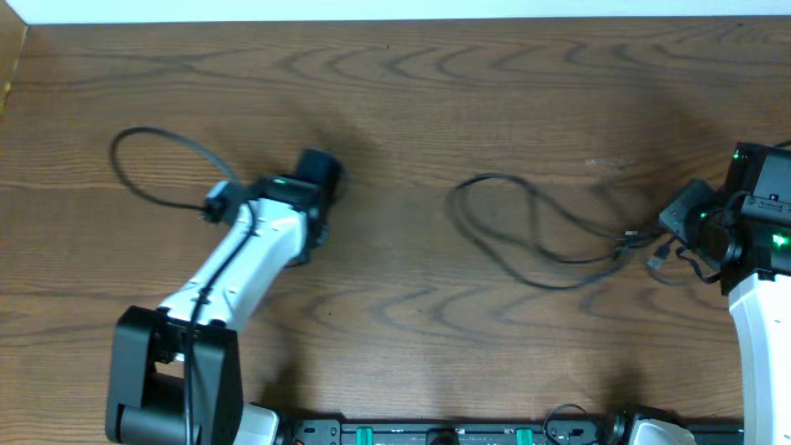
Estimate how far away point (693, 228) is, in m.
0.639
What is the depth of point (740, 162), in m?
0.566
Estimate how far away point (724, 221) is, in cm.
58.0
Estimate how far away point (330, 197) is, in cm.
70.9
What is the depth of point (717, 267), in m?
0.676
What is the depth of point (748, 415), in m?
0.461
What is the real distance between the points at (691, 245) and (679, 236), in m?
0.018
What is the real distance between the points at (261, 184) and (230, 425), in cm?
25.1
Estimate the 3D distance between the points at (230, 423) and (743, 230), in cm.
48.5
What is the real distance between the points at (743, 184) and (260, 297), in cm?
48.8
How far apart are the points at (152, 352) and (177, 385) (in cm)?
3.6
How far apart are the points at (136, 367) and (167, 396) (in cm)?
3.7
